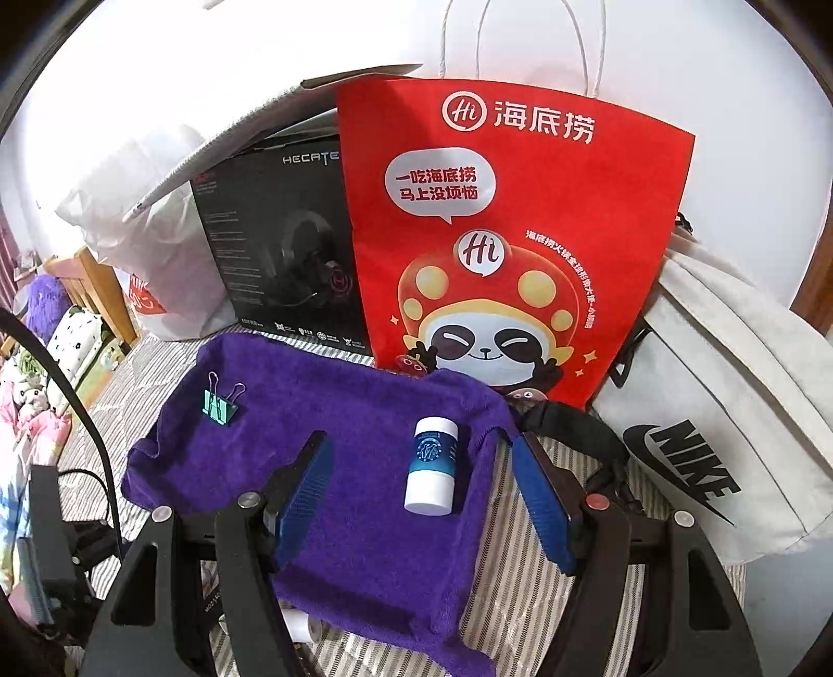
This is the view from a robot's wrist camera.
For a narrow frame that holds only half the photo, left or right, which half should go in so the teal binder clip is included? Left.
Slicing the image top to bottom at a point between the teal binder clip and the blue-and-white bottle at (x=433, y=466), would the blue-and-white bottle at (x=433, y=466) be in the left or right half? Right.
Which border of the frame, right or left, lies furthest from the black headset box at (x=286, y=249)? Right.
